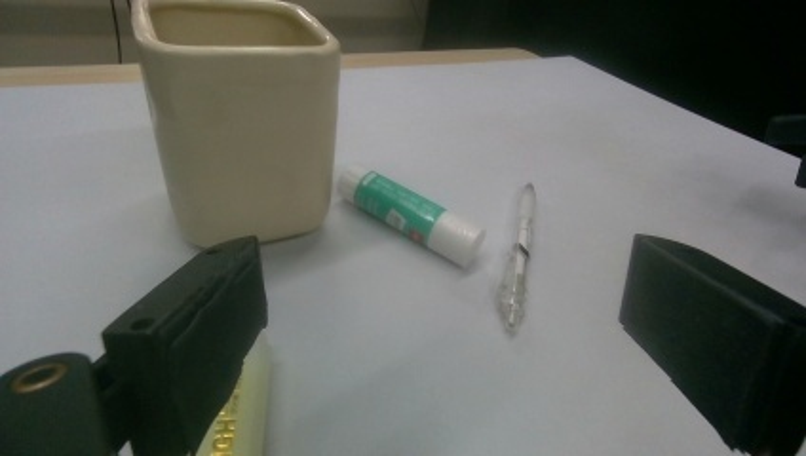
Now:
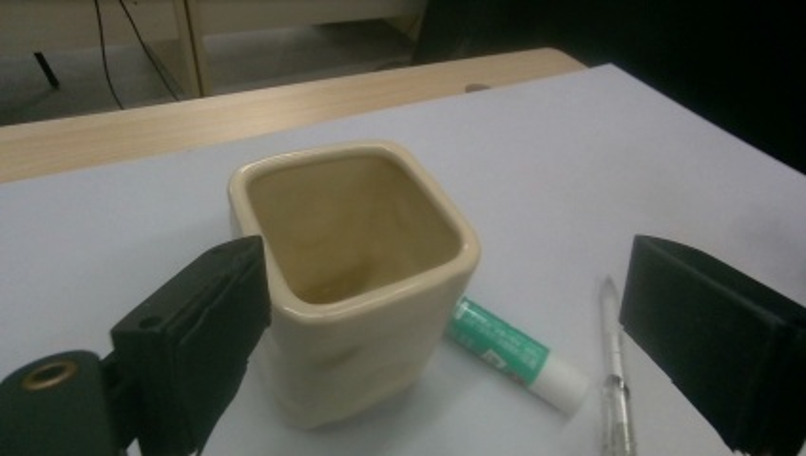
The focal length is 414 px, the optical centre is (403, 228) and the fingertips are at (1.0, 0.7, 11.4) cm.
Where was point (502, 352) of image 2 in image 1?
[402, 209]
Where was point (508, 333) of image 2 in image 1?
[409, 195]
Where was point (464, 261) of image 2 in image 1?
[321, 49]
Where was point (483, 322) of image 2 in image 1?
[387, 187]
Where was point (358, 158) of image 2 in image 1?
[260, 13]
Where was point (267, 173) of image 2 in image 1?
[167, 7]
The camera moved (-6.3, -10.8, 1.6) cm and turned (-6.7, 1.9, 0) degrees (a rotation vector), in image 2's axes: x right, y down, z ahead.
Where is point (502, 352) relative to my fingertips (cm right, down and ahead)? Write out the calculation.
Match in image 1: (402, 209)
Lens distortion: small
Corrected for the turn = (402, 209) rotated by (6.7, -1.9, 0) degrees = (388, 160)
Disparity in y = 160 - 352 = -192 px
Pixels from centre = 160 - 228 = -68 px
Depth = (focal length · move down - pixels from centre · move ahead) / disparity = (414 · (-10.8) - (-68) · 1.6) / (-192) = (-4471.2 - (-108.8)) / (-192) = -4362.4 / (-192) = 22.7 cm
Right of the camera = (x - centre x) · depth / focal length = (502 - 403) · 22.7 / 414 = 5.4 cm
Down from the camera = (y - centre y) · depth / focal length = (352 - 228) · 22.7 / 414 = 6.8 cm
Offset = (right, down, depth) - fingertips = (5.4, 6.8, 22.7) - (1.0, 0.7, 11.4) = (4.4, 6.1, 11.3) cm
Between the fingers? no
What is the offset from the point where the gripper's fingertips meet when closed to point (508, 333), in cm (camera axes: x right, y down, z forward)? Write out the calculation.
Match in image 1: (409, 195)
Lens distortion: small
Corrected for the turn = (409, 195) rotated by (6.7, -1.9, 0) degrees = (395, 146)
Disparity in y = 146 - 333 = -187 px
Pixels from centre = 146 - 228 = -82 px
Depth = (focal length · move down - pixels from centre · move ahead) / disparity = (414 · (-10.8) - (-82) · 1.6) / (-187) = (-4471.2 - (-131.2)) / (-187) = -4340 / (-187) = 23.2 cm
Right of the camera = (x - centre x) · depth / focal length = (508 - 403) · 23.2 / 414 = 5.9 cm
Down from the camera = (y - centre y) · depth / focal length = (333 - 228) · 23.2 / 414 = 5.9 cm
Offset = (right, down, depth) - fingertips = (5.9, 5.9, 23.2) - (1.0, 0.7, 11.4) = (4.9, 5.2, 11.8) cm
Between the fingers? no
